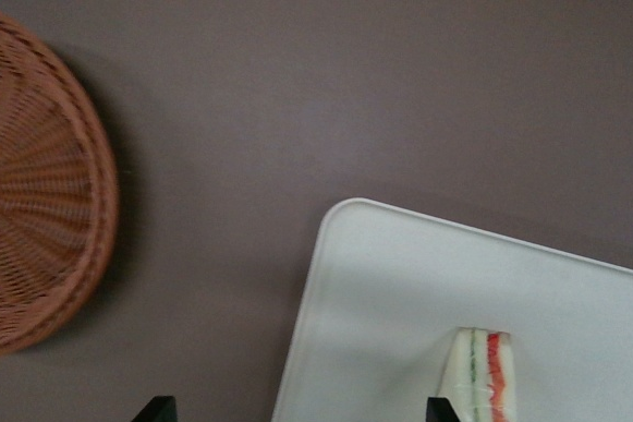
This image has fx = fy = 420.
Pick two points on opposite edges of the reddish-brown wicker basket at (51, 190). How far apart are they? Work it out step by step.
Physical span ≈ 22.3 cm
Edges: (51, 50), (51, 333)
Apparent span = 333 − 50 = 283 px
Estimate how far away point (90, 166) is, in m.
0.331
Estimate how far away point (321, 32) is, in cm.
35.9
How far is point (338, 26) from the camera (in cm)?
35.8
